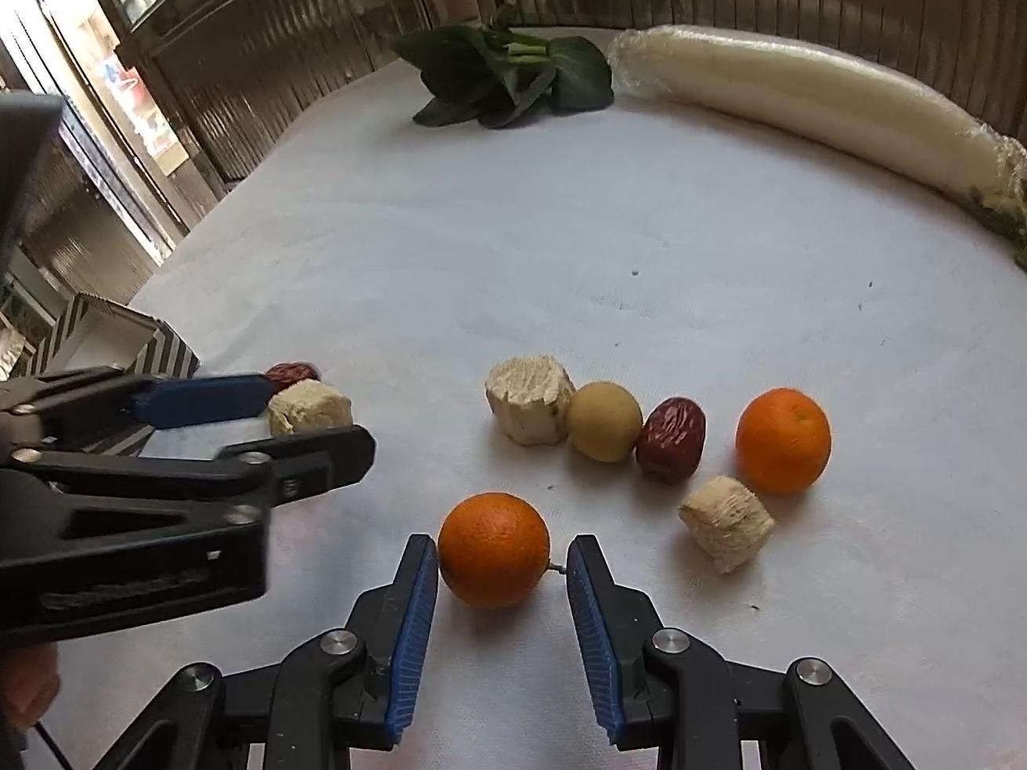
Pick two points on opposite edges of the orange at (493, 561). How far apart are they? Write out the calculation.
True size ≈ 3.1 cm
Endpoints: (493, 493), (493, 607)
Size in pixels = 607 − 493 = 114 px
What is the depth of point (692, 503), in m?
0.12
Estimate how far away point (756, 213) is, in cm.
19.8
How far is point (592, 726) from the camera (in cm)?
11.5
